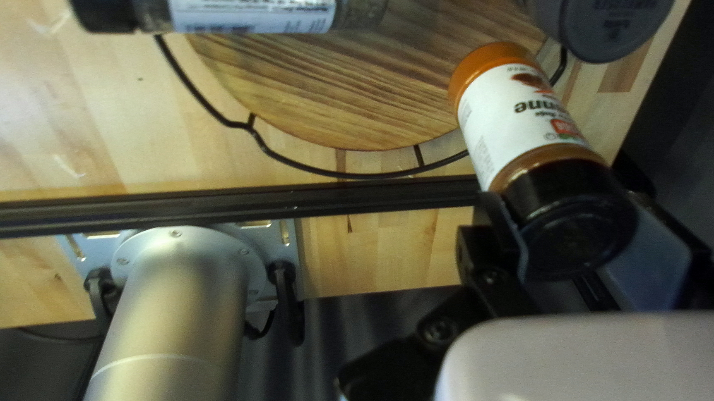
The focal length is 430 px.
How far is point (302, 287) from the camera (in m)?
0.44
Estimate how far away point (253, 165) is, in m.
0.34
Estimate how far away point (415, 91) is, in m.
0.29
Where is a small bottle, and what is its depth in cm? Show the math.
Location: (539, 165)
Edge pixels: (482, 188), (581, 134)
Size in pixels = √((581 - 482)² + (188 - 134)²) = 113 px
Real size ≈ 3.9 cm
Distance from the camera = focal length × real size / size in pixels = 430 × 3.9 / 113 = 14.8 cm
